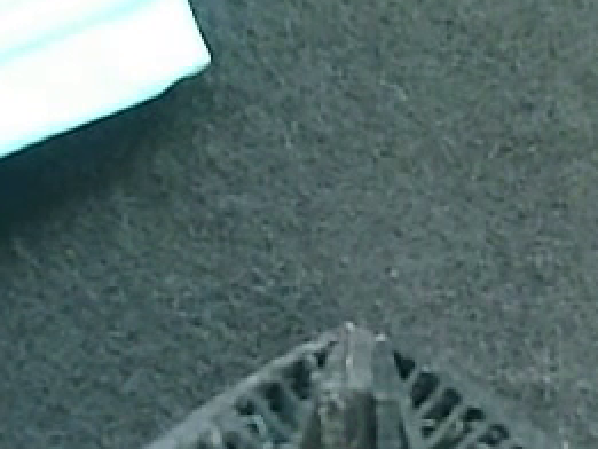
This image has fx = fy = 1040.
* **pixel x=562, y=209 depth from viewpoint:** 14.5 cm
* **camera range to pixel x=179, y=280:** 15.3 cm
* **pixel x=271, y=3 depth from viewpoint:** 15.4 cm
* **pixel x=289, y=14 distance to camera:** 15.3 cm
* **pixel x=418, y=44 depth:** 15.0 cm
* **pixel x=443, y=191 depth from viewpoint:** 14.8 cm
* **straight-line distance pixel x=289, y=14 to pixel x=230, y=106:** 1.6 cm
* **Euclidean pixel x=443, y=191–pixel x=562, y=209:** 1.7 cm
